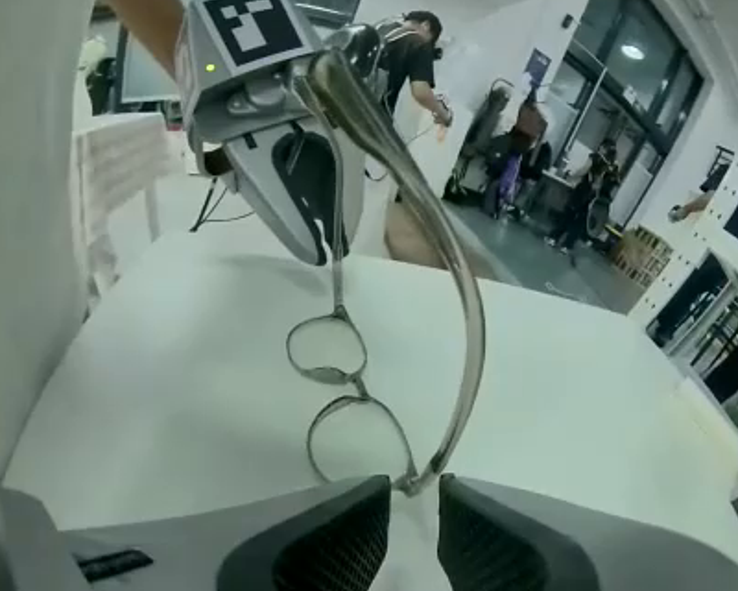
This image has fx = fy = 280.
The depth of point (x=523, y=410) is 18 centimetres.
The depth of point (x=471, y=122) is 266 centimetres.
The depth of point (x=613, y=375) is 25 centimetres.
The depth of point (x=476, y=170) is 312 centimetres.
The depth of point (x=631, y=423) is 18 centimetres.
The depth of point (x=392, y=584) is 8 centimetres.
